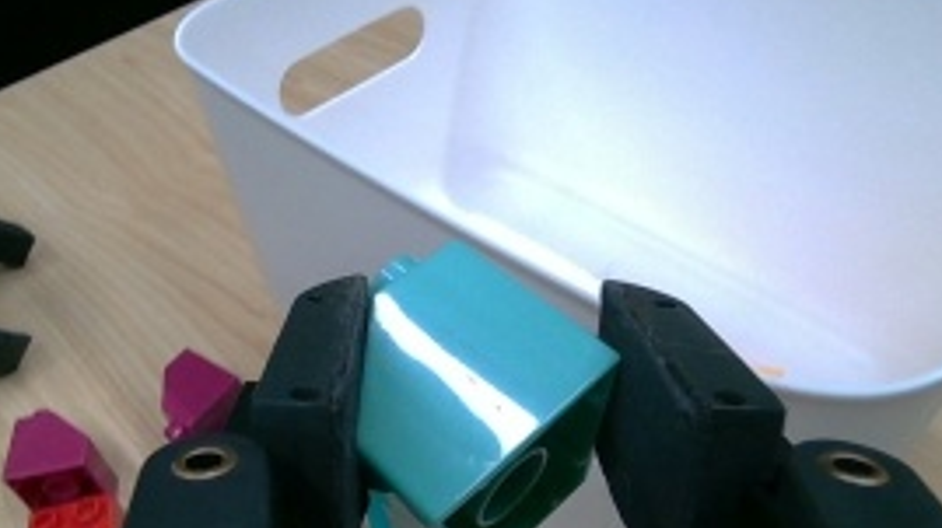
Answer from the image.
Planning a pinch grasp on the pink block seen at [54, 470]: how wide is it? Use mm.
34

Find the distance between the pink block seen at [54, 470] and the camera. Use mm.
283

